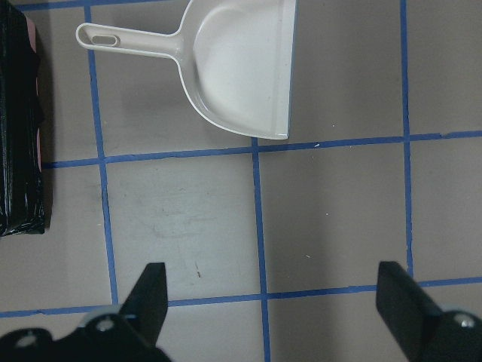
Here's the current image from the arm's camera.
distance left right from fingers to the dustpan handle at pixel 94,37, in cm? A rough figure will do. About 21 cm left.
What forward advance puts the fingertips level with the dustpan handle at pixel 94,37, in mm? Around 324 mm forward.
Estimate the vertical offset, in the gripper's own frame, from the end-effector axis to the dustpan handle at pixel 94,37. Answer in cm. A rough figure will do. It's 16 cm up.
